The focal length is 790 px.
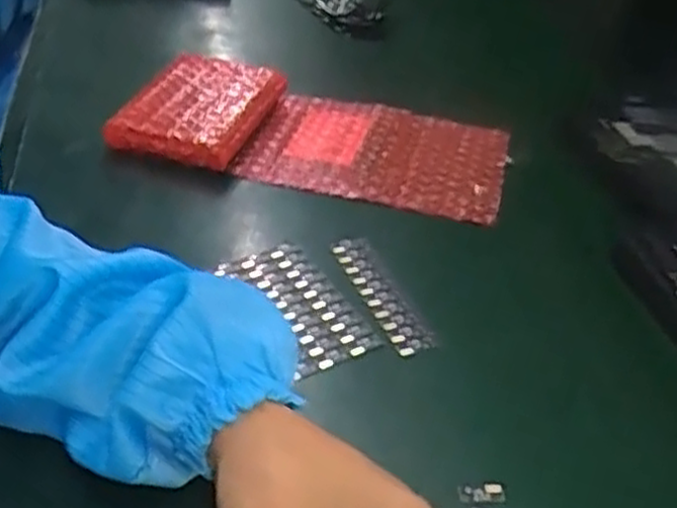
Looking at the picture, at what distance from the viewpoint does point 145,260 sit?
0.352 metres

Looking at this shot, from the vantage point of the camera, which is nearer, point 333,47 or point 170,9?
point 170,9

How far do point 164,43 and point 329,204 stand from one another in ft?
1.090

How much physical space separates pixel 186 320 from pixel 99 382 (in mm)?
55

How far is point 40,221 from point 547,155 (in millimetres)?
421

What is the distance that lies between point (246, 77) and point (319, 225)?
146 mm

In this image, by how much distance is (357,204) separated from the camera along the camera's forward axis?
54.2cm

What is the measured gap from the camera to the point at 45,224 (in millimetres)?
376

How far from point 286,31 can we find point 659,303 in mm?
654

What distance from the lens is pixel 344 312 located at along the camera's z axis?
45.1 centimetres

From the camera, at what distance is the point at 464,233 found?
521 mm

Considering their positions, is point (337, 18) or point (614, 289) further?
point (337, 18)

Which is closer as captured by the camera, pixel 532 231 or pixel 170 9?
pixel 532 231

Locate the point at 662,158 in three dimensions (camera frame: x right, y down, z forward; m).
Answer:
(0.237, -0.070, 0.595)

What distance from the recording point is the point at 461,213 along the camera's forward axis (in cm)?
53.6

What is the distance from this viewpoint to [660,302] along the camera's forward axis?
0.467 m

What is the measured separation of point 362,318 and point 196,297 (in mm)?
153

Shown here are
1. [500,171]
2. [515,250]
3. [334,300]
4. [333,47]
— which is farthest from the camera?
[333,47]

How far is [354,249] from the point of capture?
1.623ft

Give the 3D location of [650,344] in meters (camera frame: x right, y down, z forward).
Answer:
(0.176, 0.051, 0.459)

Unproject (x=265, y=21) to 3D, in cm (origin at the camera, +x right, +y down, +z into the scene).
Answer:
(-9.4, -29.9, 101.7)

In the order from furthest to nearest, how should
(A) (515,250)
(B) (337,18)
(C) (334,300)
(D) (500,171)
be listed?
(B) (337,18)
(D) (500,171)
(A) (515,250)
(C) (334,300)

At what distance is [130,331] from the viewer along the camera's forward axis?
1.062 ft
